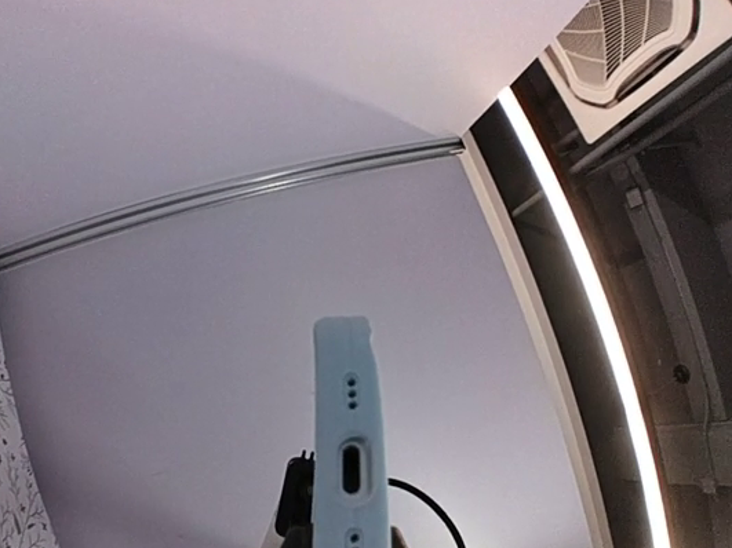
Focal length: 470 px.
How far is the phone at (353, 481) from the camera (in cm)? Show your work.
True size ≈ 1.2 cm
Opposite edges: (314, 480), (386, 482)
Apparent size = √((386 − 314)² + (482 − 480)²) = 72 px
Distance from the camera = focal length × true size / apparent size = 470 × 1.2 / 72 = 7.8 cm
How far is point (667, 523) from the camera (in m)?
1.744
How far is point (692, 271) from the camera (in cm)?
188.8
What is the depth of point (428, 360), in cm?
82.9
